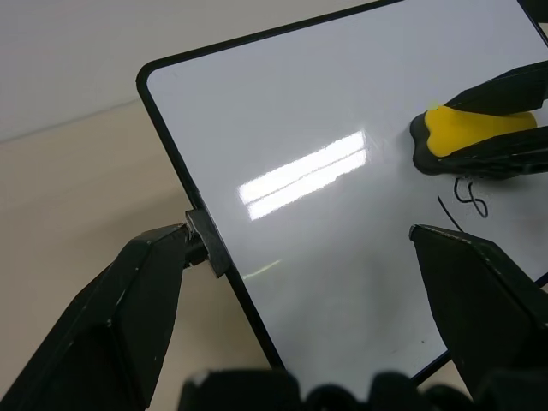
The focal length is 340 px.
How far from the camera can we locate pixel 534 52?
0.691ft

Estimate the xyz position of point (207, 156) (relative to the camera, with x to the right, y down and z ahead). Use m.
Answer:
(-0.027, -0.021, 0.140)

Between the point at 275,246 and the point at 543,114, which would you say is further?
the point at 543,114

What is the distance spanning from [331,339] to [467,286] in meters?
0.072

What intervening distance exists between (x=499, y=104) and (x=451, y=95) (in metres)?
0.027

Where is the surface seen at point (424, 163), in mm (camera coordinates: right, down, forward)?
(77, -22, 172)

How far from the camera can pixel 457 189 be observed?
0.178 meters

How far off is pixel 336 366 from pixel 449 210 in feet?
0.325

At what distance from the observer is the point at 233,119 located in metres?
0.147

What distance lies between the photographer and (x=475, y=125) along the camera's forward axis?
0.174 m

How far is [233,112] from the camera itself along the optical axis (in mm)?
147

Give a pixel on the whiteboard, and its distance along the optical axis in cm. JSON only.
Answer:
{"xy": [326, 214], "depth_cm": 15.0}

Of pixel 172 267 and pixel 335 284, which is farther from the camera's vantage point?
pixel 335 284

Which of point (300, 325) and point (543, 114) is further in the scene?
point (543, 114)

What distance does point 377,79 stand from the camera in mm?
176

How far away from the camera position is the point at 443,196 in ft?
0.573

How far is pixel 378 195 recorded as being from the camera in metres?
0.163
